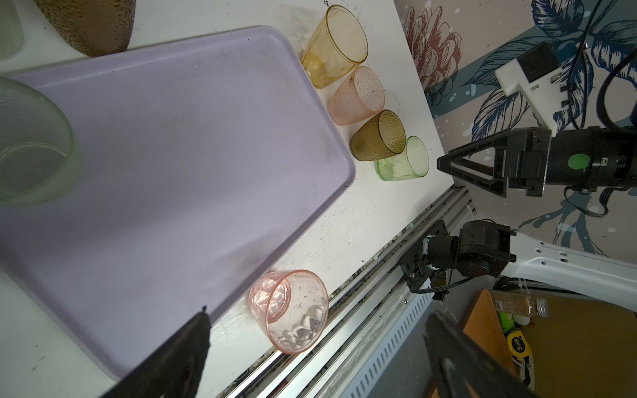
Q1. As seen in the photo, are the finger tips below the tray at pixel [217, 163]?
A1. yes

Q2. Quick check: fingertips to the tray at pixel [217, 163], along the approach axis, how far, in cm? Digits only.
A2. 20.4

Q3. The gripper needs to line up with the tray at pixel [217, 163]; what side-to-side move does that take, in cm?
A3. left: 12.0

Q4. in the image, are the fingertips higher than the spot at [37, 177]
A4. no

